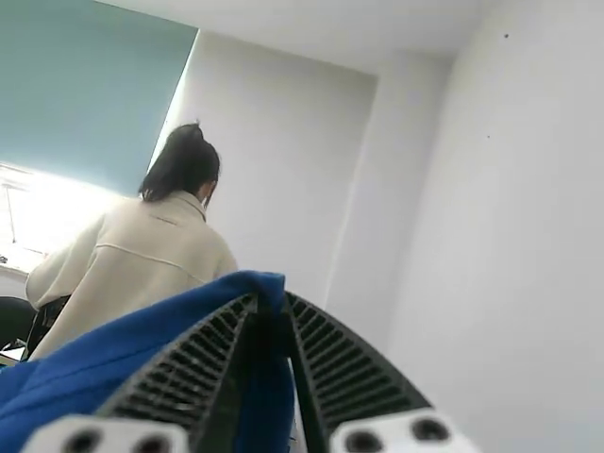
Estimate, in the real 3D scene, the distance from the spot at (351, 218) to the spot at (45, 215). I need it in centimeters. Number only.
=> 159.6
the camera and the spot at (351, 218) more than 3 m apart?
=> No
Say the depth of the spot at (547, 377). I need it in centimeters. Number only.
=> 86.6
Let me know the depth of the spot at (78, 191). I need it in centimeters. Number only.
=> 227.1
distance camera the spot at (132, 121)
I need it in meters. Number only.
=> 2.262
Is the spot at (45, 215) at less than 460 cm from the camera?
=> Yes
